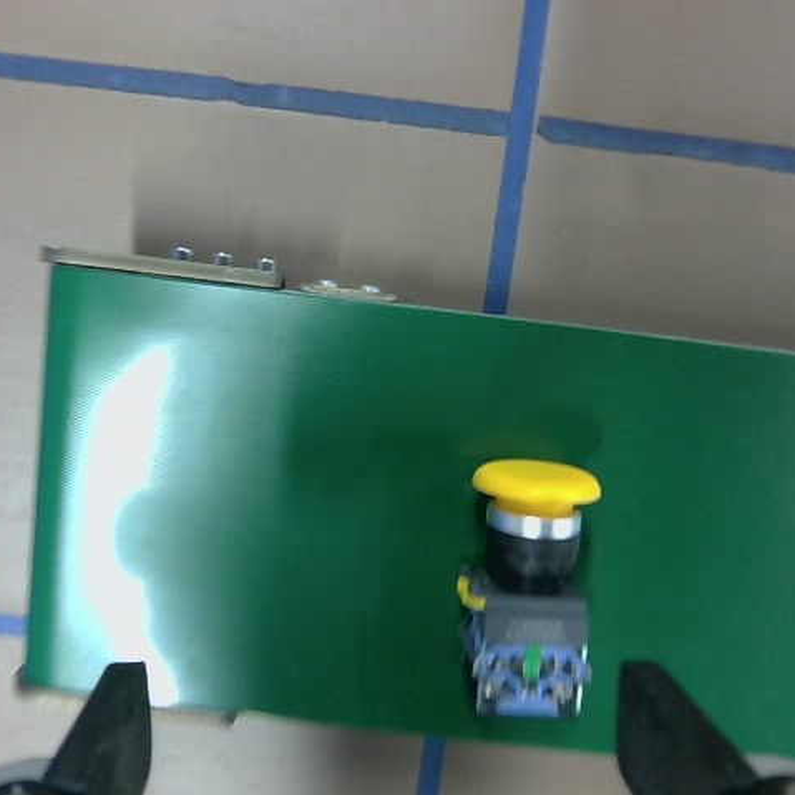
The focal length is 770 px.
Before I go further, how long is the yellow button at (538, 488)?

4.1 centimetres

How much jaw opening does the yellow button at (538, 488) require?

2.0 centimetres

